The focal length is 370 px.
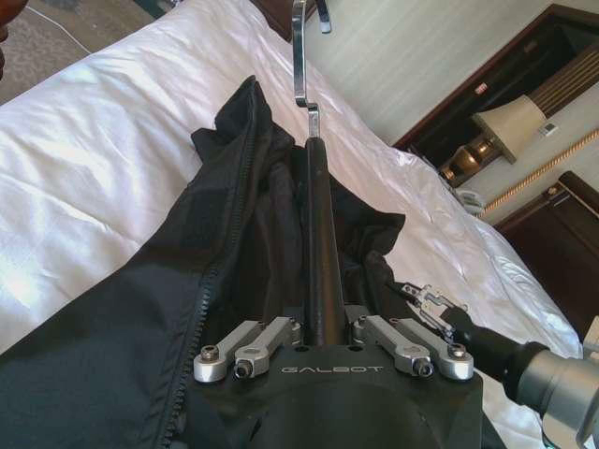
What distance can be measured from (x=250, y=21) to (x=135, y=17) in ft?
4.535

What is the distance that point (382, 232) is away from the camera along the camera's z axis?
0.597 metres

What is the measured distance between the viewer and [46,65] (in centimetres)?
136.9

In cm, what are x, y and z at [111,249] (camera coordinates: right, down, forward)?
(-15.7, 1.6, 30.5)

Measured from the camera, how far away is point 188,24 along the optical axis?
0.790m

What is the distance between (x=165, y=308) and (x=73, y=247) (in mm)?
97

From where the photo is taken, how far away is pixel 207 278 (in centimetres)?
27.3

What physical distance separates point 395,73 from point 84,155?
143.32 inches

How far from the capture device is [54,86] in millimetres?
406

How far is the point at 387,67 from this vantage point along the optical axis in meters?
3.477

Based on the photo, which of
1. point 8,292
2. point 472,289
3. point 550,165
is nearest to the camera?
point 8,292

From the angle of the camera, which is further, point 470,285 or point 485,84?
point 485,84

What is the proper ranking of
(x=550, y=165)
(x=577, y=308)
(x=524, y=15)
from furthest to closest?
1. (x=524, y=15)
2. (x=550, y=165)
3. (x=577, y=308)

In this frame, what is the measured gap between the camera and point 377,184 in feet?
3.605

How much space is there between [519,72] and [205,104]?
3.796 metres

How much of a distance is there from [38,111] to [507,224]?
250.8 centimetres

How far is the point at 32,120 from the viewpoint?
34.4cm

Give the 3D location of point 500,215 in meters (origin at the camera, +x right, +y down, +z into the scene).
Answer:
(1.342, -0.095, 2.471)

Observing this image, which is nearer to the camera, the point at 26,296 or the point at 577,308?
the point at 26,296

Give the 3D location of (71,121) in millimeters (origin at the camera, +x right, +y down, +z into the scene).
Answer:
(-234, -111, 373)

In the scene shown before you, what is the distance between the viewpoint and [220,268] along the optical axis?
283mm

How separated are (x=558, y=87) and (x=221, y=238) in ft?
10.466

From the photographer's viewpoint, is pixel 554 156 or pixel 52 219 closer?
pixel 52 219
